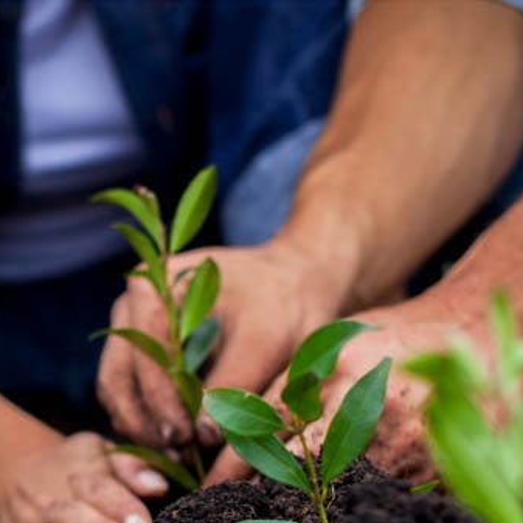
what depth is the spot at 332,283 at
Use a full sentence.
The z-distance from the camera to the spot at 332,283 is 1.122 metres.
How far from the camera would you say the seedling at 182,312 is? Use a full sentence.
The z-distance from the camera to the seedling at 182,312 is 1.023 metres.
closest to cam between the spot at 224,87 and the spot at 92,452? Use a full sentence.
For the spot at 224,87 versus the spot at 92,452, closer to the camera is the spot at 92,452.
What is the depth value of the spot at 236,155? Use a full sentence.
The spot at 236,155 lies at roughly 1.370 metres from the camera.
